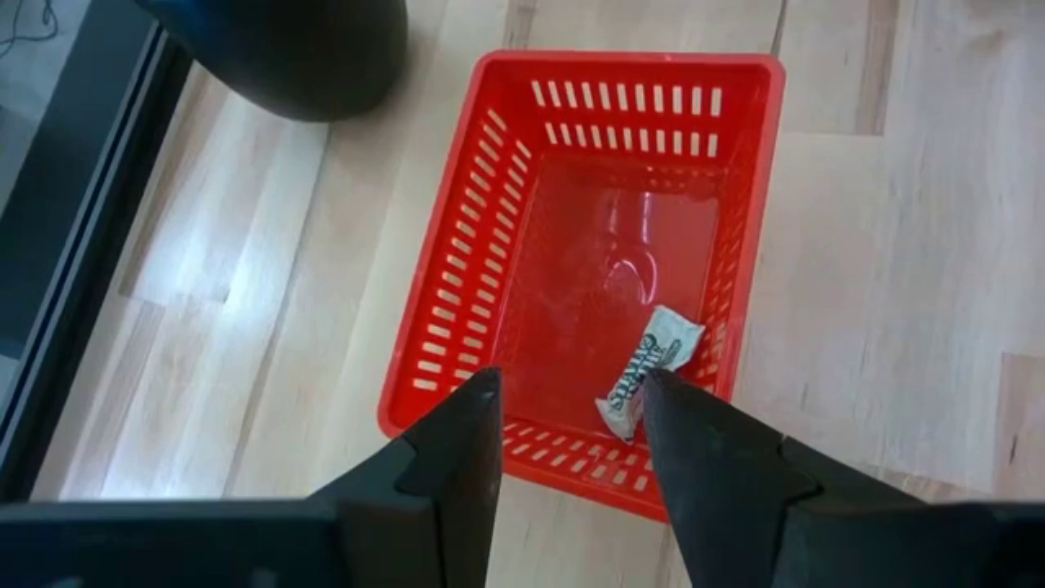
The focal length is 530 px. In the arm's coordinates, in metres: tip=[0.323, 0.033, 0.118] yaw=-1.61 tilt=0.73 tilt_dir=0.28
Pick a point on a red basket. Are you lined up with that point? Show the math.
Red basket: at (596, 222)
Going straight down, the gripper lands at: (625, 432)
Gap right in the picture ≈ -0.008 m
Gap up in the picture ≈ 0.091 m
Picture right, in the arm's axes = (cos(yaw), sin(yaw)) = (cos(-1.61), sin(-1.61)) = (-0.039, -0.999)
Picture up, in the arm's axes = (-sin(yaw), cos(yaw)) = (0.999, -0.039)
Move = gap right * picture right + gap up * picture up = -0.008 * (-0.039, -0.999) + 0.091 * (0.999, -0.039) = (0.091, 0.004) m
Goal = tip + move = (0.323, 0.033) + (0.091, 0.004) = (0.414, 0.037) m
Distance to move = sqrt(0.091^2 + 0.004^2) = 0.091 m
Lined up (within 0.02 m)? 0.091 >= 0.02, so no
